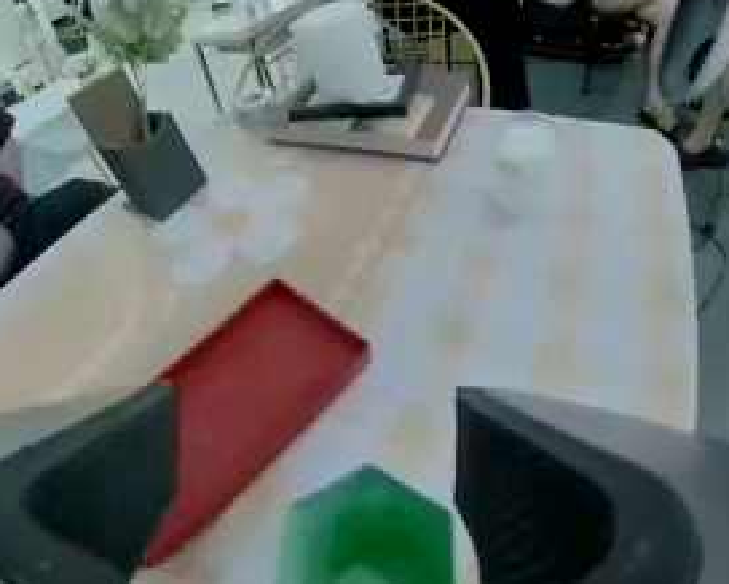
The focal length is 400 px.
At which pixel can you see the red tray, and how far away, in centimetres? (253, 397), 27.4 centimeters
quick check: the surface at (255, 132) or the table at (534, 207) closer to cam? The table at (534, 207)
How far is the dark planter from where the picture was taken? Approximately 39.0 centimeters
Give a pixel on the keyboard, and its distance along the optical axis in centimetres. There isn't a keyboard in this view.
